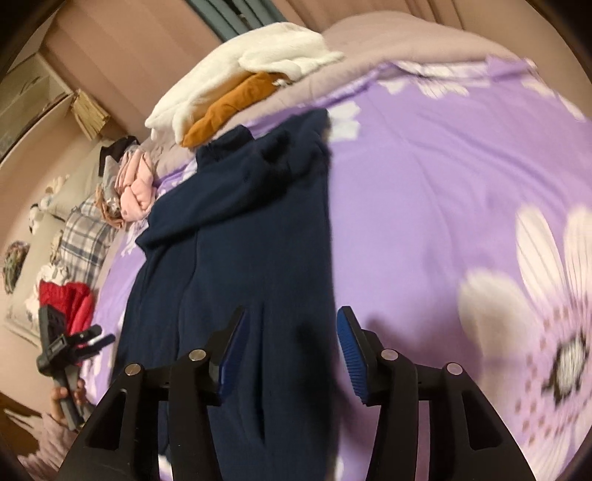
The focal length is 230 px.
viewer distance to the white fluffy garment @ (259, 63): 38.9 centimeters
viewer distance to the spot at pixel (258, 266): 22.7 centimeters
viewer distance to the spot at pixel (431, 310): 13.2 centimeters
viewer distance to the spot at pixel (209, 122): 47.2 centimeters
